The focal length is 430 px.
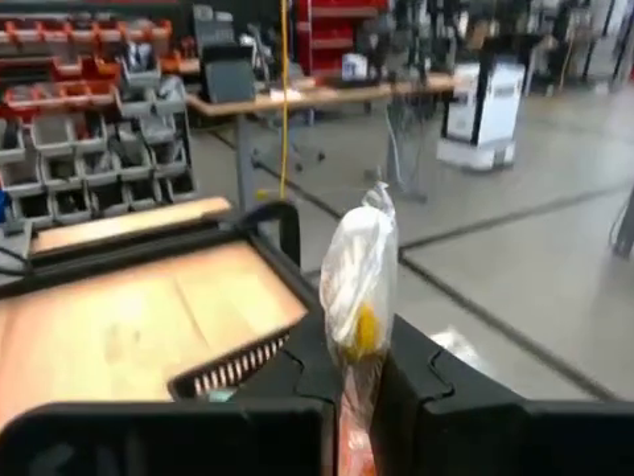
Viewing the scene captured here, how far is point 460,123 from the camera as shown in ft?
11.294

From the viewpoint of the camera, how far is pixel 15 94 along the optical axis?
1761mm

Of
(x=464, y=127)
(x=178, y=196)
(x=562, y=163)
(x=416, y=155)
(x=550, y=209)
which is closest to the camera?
(x=178, y=196)

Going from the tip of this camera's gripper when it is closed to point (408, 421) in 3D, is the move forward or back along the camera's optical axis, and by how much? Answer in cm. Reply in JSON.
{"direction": "back", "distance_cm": 4.6}

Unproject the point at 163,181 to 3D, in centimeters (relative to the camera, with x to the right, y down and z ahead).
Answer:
(-78.1, -28.4, 213.3)

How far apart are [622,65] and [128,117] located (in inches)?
221.03

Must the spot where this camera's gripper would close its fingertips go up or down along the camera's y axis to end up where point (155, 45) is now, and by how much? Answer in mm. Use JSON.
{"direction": "up", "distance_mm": 892}

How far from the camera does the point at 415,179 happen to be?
3.238m

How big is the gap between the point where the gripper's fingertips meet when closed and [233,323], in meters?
0.364

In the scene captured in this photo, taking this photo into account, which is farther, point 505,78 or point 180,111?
point 505,78

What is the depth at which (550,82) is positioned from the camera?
539.7cm

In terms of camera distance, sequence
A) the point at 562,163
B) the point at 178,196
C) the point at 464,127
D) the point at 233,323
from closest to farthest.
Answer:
the point at 233,323 < the point at 178,196 < the point at 464,127 < the point at 562,163

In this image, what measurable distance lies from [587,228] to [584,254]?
0.380 metres

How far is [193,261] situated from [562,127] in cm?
506.2

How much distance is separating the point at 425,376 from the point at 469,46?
405.1 cm

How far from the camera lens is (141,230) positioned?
2.009 feet

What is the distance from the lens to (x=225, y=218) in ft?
2.099

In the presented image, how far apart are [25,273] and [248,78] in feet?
5.794

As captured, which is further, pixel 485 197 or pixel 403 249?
pixel 485 197

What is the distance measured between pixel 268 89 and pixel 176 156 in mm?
625

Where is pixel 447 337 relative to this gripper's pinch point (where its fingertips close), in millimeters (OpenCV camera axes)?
(91, 56, 213)

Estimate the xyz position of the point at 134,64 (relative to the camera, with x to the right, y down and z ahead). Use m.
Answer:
(-0.817, -0.774, 1.869)

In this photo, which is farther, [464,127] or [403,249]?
[464,127]

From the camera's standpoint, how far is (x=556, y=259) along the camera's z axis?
2290 mm

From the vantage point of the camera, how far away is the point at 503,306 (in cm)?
192.0

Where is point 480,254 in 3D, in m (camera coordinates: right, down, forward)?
(0.878, 0.090, 2.335)

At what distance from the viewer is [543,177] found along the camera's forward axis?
338.9 centimetres
